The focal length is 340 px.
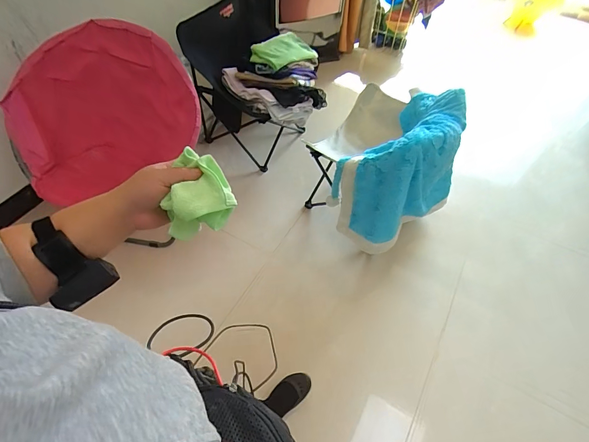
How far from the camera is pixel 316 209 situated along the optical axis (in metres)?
1.72

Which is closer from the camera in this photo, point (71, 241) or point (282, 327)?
point (71, 241)

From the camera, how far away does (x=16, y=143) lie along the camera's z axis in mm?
1370

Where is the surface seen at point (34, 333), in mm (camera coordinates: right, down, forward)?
(-155, 67, 206)

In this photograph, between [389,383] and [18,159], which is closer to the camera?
[18,159]

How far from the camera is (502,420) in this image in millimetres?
1431

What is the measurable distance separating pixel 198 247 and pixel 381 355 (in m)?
1.46

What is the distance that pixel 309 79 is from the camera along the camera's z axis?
1725 mm

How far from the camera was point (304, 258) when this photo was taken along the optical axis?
1.74 m

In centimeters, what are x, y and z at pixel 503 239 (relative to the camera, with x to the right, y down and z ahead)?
(126.4, 11.2, 208.8)

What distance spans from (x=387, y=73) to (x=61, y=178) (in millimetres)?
2315

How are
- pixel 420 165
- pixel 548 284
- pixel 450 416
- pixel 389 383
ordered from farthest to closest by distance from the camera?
1. pixel 389 383
2. pixel 548 284
3. pixel 450 416
4. pixel 420 165

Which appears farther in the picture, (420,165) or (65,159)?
(65,159)

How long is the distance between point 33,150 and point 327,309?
1.53 meters

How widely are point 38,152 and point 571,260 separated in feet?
8.90

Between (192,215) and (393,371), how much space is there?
227.0 cm

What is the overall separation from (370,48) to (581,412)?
248.9cm

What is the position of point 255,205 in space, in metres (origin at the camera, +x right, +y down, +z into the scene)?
(-0.200, -0.076, 1.752)

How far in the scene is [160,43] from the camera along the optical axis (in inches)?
52.64

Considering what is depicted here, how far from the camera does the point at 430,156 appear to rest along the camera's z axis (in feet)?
3.81

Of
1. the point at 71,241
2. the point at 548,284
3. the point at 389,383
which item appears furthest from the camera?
the point at 389,383

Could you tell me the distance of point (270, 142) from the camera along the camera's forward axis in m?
1.92

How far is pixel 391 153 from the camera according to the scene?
1158 mm
